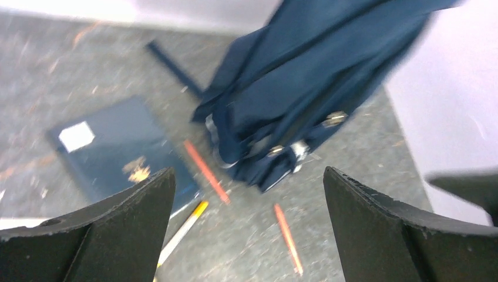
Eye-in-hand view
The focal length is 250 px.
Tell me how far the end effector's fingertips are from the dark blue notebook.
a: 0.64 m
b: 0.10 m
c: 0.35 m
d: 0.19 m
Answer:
c
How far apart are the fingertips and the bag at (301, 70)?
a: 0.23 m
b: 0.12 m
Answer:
b
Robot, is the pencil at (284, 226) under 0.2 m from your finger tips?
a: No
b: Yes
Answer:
a
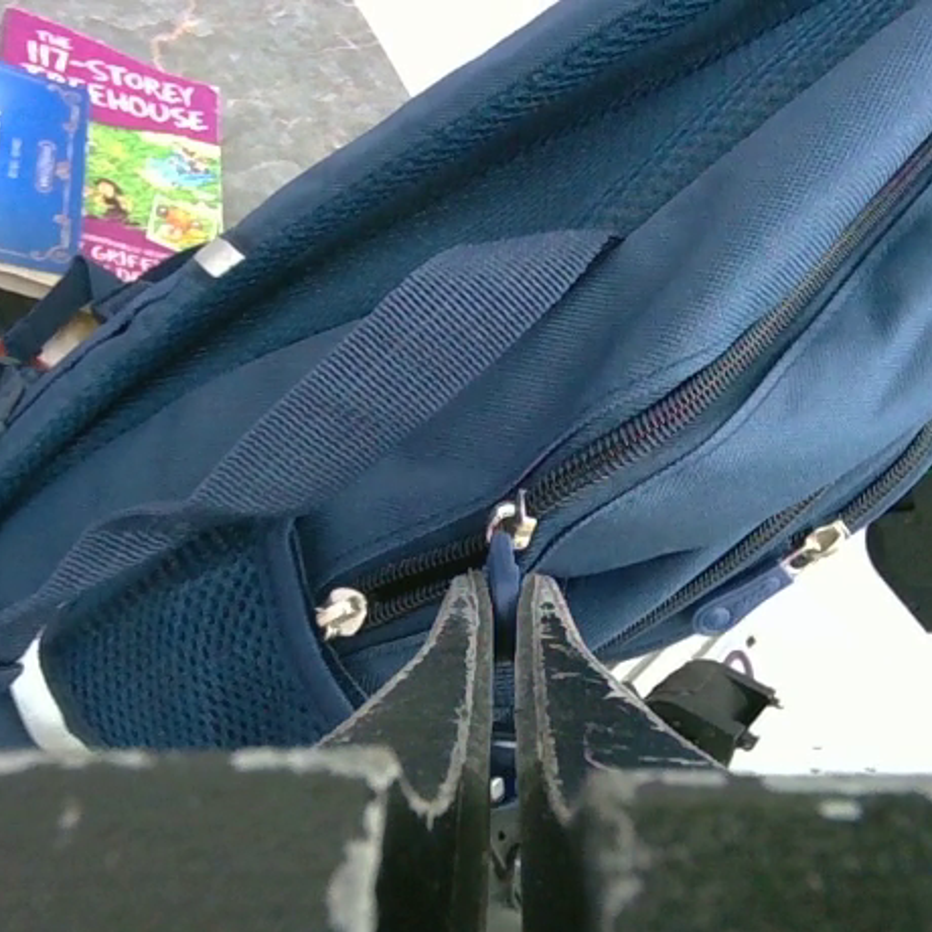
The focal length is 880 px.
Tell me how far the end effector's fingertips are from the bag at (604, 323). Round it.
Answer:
0.06 m
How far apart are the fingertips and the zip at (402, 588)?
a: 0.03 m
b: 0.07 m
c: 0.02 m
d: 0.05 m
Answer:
d
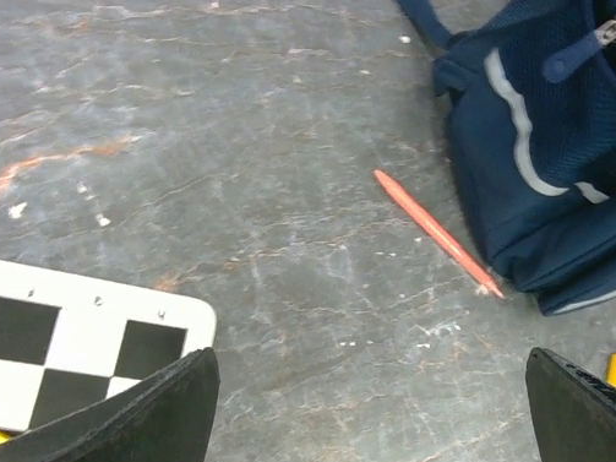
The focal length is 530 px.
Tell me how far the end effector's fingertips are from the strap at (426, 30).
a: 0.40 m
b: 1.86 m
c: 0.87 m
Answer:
a
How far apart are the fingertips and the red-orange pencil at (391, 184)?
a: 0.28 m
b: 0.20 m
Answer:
a
